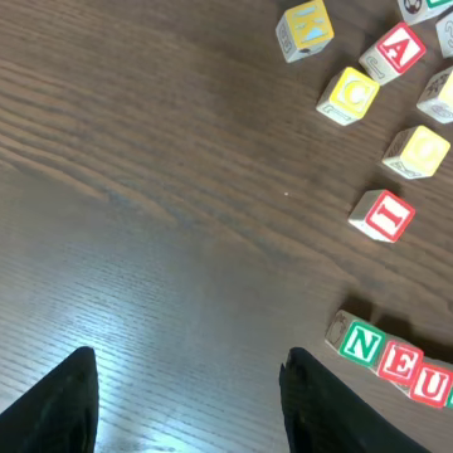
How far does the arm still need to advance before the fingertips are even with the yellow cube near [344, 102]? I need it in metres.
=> About 0.243 metres.
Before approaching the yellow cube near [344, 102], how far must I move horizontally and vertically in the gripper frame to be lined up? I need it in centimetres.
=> The gripper should go 11.8 centimetres to the right and 2.2 centimetres up.
